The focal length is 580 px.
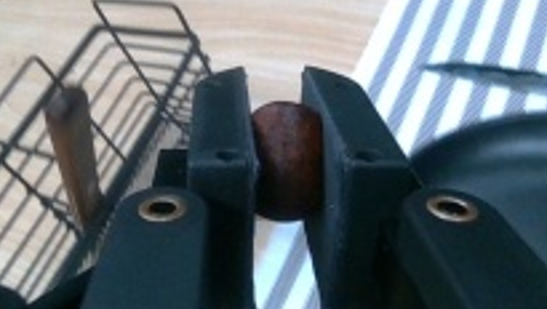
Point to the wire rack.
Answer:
(52, 145)

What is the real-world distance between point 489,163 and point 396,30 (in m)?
0.143

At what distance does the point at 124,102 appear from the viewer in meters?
0.492

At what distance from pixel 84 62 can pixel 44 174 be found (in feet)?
0.423

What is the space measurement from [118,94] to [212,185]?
1.462 ft

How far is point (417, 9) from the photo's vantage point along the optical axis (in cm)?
45.1

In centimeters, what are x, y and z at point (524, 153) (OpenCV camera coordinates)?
(13.9, -0.2, 34.1)

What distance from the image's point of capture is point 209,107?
0.303 ft

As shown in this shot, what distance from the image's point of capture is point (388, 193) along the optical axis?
80mm

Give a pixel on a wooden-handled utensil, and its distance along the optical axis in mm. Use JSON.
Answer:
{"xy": [286, 166], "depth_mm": 93}

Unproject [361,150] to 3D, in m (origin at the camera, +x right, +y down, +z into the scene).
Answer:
(0.012, -0.001, 0.081)

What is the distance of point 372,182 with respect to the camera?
7.9cm

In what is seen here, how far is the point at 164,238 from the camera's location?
0.213 feet

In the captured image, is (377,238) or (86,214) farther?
(86,214)

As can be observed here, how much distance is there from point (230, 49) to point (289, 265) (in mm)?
207

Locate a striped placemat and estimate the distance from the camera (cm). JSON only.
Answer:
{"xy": [505, 35], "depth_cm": 41.1}

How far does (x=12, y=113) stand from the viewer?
20.81 inches

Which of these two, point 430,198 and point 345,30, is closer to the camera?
point 430,198

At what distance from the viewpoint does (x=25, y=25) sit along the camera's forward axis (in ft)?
2.014

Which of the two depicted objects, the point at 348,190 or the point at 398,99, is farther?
the point at 398,99
